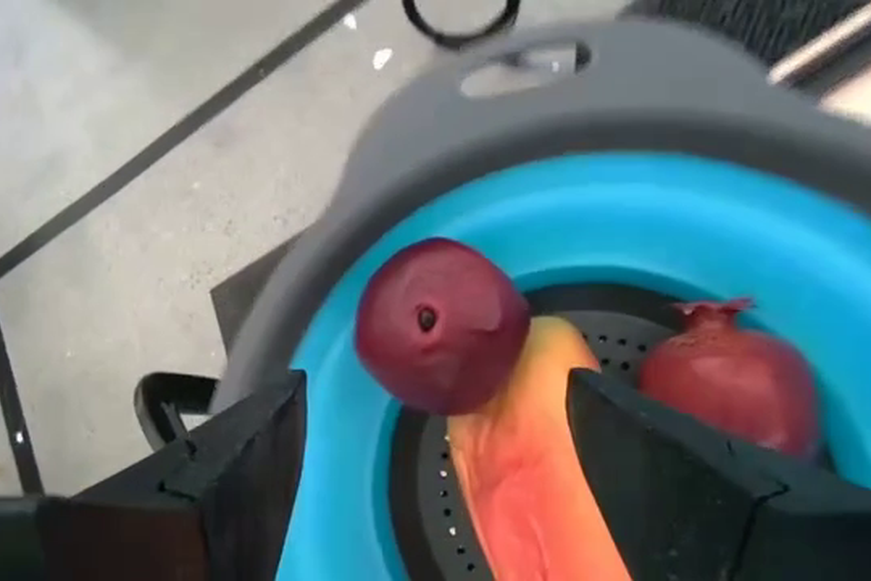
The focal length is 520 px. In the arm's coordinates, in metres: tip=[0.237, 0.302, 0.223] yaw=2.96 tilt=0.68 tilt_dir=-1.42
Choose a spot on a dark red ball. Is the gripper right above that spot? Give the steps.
Dark red ball: pixel (441, 323)
Where the gripper would land: (449, 395)
Error right in the image ≈ 0.000 m
Error up in the image ≈ 0.015 m
Image right, in the arm's axes = (cos(yaw), sin(yaw)) = (cos(2.96), sin(2.96)) = (-0.984, 0.181)
Image up, in the arm's axes = (-sin(yaw), cos(yaw)) = (-0.181, -0.984)
Move = error right · image right + error up · image up = 0.000 · (-0.984, 0.181) + 0.015 · (-0.181, -0.984) = (-0.003, -0.015) m
Target = tip + move = (0.237, 0.302) + (-0.003, -0.015) = (0.234, 0.287) m
Length of the move = √((-0.003)² + (-0.015)²) = 0.015 m
Lined up (within 0.02 m)? 0.015 < 0.02, so yes
